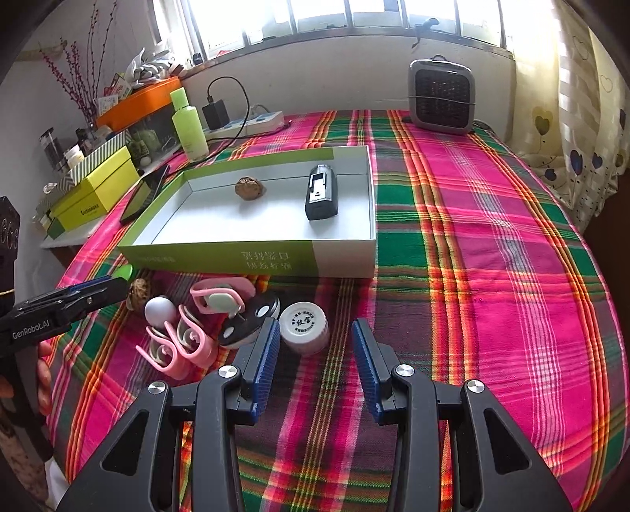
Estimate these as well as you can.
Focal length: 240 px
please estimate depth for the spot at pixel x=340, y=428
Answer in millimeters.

102 mm

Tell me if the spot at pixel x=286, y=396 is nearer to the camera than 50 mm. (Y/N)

N

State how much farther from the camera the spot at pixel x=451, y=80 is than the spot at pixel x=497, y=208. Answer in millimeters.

63 mm

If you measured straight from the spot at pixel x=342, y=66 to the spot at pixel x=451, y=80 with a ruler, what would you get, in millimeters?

316 mm

